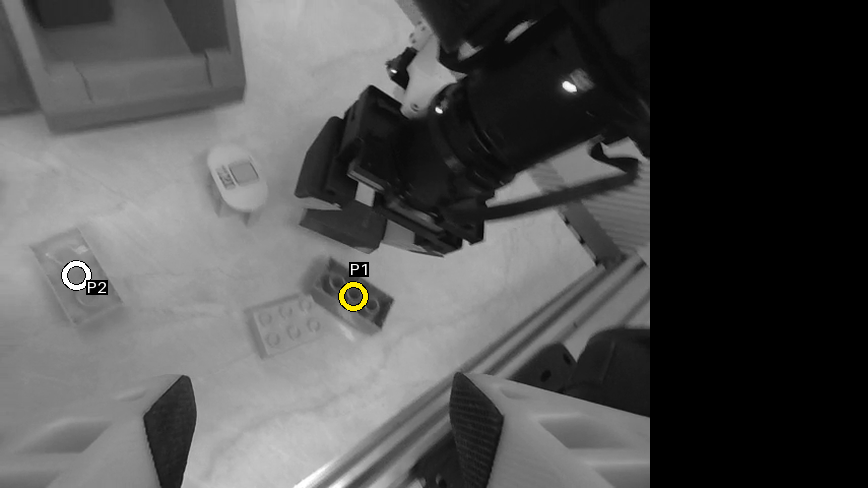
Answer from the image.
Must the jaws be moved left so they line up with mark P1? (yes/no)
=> No.
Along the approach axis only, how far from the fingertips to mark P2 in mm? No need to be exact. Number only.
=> 153
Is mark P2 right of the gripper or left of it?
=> left
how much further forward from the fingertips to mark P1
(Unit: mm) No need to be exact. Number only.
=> 203
